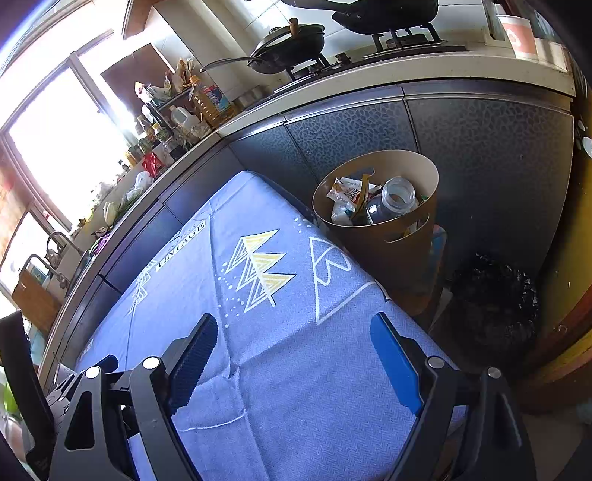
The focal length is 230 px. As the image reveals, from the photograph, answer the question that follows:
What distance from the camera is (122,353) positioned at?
320 millimetres

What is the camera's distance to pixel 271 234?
30.6 centimetres

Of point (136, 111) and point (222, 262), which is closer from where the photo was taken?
point (222, 262)

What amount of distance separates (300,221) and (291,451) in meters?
0.247

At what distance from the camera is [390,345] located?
0.282ft

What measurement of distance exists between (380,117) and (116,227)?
0.976 metres

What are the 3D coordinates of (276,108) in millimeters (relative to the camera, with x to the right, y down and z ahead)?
(-54, -376, 570)

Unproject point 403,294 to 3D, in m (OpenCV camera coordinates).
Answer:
(0.208, 0.103, 0.399)

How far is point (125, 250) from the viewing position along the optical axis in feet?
2.266

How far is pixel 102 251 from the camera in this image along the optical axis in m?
0.625

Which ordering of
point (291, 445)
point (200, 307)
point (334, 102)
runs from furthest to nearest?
point (334, 102) → point (200, 307) → point (291, 445)

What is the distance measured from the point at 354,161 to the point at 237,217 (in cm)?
24.9

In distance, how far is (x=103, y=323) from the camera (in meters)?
0.497

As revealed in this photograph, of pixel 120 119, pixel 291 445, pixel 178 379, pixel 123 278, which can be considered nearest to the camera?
pixel 178 379

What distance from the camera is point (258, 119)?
2.144 ft

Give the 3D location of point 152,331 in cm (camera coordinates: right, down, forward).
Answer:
(-24.5, 15.1, 31.1)

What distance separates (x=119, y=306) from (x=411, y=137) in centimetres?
84.7

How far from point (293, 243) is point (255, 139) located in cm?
64.4

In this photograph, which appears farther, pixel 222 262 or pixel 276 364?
pixel 222 262

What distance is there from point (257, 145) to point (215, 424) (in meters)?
0.831

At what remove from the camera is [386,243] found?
0.968 ft

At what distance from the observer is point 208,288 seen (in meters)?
0.305

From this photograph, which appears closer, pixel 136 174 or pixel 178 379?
pixel 178 379
